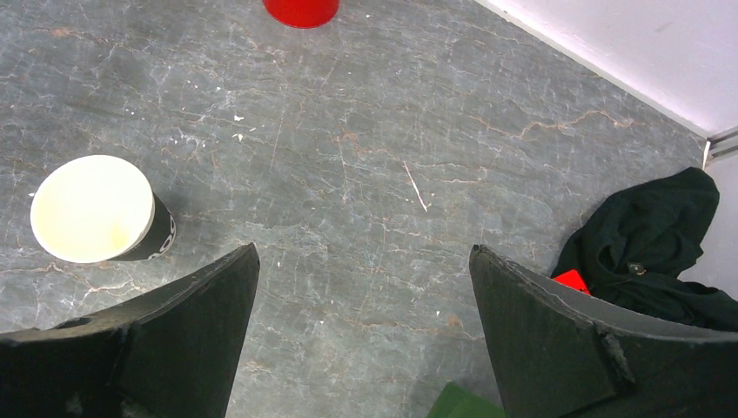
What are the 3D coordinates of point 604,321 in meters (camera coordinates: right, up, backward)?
(0.047, -0.022, -0.073)

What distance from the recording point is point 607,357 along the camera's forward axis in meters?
0.065

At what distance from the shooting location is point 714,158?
0.576 metres

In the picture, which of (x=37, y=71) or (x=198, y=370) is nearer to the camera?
(x=198, y=370)

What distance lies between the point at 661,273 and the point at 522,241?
16.0 centimetres

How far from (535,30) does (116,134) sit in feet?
1.926

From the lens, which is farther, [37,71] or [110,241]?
[37,71]

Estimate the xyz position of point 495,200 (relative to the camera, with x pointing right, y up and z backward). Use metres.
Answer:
(0.165, 0.012, -0.484)

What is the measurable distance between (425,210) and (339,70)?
215 millimetres

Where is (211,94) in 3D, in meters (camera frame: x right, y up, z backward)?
(-0.190, 0.141, -0.455)

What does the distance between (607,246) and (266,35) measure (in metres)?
0.487

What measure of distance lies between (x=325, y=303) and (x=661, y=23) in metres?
0.563

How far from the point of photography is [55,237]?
0.291m

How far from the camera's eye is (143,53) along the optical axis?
1.488 ft

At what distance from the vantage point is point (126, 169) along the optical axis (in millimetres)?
312

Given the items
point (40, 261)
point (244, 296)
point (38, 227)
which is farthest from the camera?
point (40, 261)

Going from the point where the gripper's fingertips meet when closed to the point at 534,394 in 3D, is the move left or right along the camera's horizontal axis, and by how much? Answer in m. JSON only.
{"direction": "right", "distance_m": 0.044}

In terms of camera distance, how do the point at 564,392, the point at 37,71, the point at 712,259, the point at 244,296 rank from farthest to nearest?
1. the point at 712,259
2. the point at 37,71
3. the point at 244,296
4. the point at 564,392

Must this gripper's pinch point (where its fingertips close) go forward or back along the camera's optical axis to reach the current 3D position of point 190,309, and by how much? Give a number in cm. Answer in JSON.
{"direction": "back", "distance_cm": 5.7}

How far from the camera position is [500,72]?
21.06 inches

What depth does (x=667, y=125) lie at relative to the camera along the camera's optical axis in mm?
564

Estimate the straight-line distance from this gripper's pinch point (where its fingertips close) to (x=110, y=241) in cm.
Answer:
25.3

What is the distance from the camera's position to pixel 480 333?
1.438ft

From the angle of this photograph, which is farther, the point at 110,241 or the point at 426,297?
the point at 426,297

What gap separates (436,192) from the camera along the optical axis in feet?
1.549

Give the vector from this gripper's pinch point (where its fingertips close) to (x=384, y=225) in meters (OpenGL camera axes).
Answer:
(0.022, -0.002, -0.301)

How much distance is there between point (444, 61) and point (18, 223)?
21.11 inches
